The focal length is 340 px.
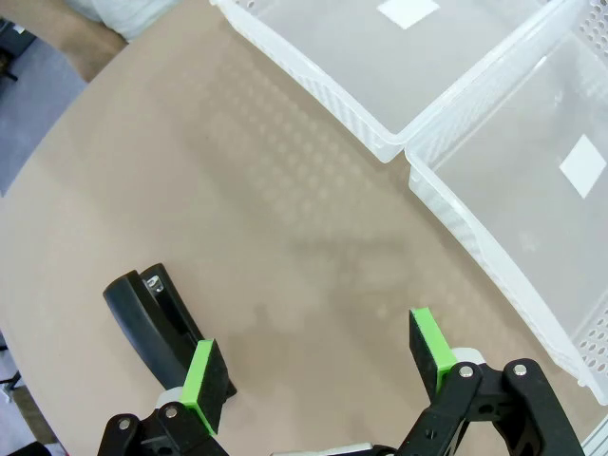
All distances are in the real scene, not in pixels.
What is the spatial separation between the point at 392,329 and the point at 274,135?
0.561 feet

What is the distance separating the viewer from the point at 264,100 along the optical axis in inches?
10.50

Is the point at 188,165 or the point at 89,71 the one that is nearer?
the point at 188,165

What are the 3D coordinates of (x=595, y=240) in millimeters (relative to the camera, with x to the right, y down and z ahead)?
(242, 6, 213)

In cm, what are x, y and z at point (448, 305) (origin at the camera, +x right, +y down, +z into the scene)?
(10.4, 5.2, 23.0)

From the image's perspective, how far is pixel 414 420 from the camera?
22.3cm

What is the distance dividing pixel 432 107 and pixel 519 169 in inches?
4.45

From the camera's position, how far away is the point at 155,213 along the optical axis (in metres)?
0.270

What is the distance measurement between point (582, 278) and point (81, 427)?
1.596 feet

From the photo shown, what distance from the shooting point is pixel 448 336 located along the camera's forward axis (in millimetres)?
228

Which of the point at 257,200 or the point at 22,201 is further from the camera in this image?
the point at 22,201

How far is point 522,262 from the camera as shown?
0.730 feet

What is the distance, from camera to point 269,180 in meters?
0.259

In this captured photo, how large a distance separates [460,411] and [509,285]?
107mm

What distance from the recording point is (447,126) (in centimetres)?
19.8

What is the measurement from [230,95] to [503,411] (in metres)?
0.283

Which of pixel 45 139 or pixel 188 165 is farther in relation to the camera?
pixel 45 139

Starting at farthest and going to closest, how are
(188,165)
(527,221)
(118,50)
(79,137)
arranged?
(118,50) > (79,137) > (188,165) > (527,221)

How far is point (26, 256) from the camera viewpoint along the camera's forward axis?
291 mm

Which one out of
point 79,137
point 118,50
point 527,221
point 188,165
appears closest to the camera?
point 527,221

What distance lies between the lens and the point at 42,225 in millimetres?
290

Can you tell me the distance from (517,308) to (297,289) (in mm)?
167

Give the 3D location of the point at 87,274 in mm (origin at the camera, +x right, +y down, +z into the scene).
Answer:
(-200, 38, 275)
